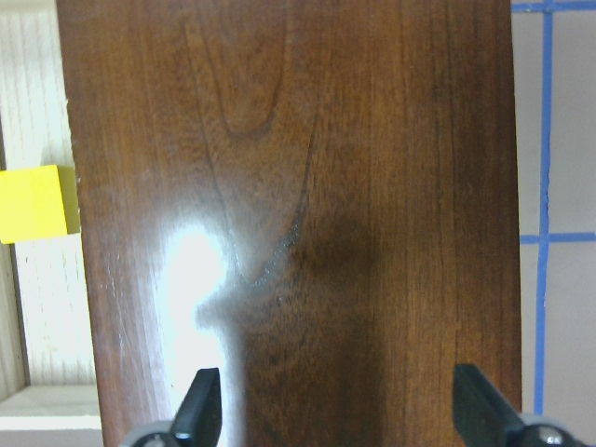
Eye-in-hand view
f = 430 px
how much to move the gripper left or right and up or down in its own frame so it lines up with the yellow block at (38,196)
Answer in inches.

7.6 in left, 2.5 in up

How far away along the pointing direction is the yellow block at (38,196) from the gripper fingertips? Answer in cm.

Approx. 14.4 cm

